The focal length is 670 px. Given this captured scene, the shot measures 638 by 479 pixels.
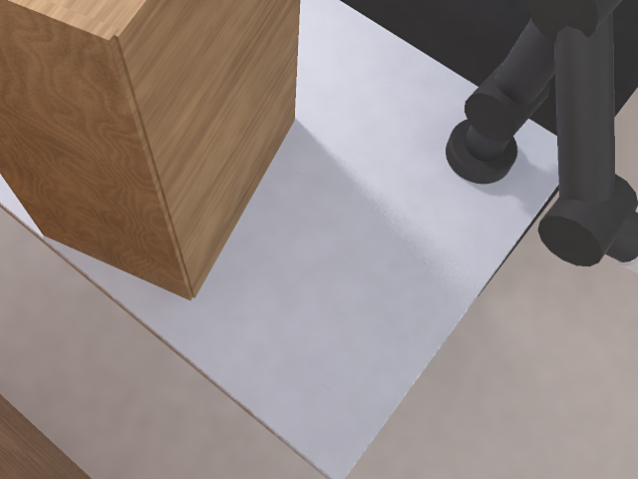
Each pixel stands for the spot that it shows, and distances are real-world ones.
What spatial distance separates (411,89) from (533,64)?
13.00 inches

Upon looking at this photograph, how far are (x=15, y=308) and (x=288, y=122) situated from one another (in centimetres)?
114.0

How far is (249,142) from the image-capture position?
91.5 cm

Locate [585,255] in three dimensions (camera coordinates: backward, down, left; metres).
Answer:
(-0.821, 0.020, -0.327)

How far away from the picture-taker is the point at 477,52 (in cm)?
124.5

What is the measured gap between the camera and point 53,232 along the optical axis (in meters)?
0.958

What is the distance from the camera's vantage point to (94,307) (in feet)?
6.024

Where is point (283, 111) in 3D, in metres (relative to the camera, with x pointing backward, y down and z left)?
(-1.021, -0.195, 0.054)

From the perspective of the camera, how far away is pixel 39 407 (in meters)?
1.712

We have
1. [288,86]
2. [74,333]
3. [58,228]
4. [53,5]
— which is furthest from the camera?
[74,333]

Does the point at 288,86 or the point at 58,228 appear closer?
the point at 58,228

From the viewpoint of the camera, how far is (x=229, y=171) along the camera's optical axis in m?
0.880

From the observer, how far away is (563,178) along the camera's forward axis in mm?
818

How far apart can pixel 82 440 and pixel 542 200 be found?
4.157ft

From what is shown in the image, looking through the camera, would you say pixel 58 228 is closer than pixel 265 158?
Yes

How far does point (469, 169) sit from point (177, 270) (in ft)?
1.582

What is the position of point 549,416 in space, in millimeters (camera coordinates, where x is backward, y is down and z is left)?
(-1782, 471, -615)

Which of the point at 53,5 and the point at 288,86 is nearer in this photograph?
the point at 53,5

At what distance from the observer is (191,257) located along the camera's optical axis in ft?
2.868

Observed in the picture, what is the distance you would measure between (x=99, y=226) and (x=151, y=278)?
133 millimetres

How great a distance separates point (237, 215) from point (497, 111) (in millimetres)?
405

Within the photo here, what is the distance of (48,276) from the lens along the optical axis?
186.7cm

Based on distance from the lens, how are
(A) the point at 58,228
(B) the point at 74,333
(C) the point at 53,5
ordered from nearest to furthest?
1. (C) the point at 53,5
2. (A) the point at 58,228
3. (B) the point at 74,333
